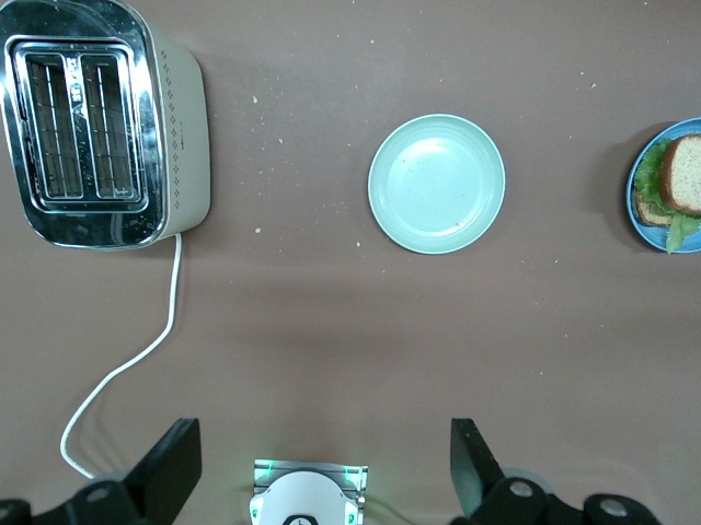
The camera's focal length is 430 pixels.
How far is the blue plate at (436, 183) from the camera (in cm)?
61.1
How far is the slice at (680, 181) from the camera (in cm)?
57.3
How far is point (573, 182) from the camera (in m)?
0.63
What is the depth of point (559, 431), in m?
0.73
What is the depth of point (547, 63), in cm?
59.3
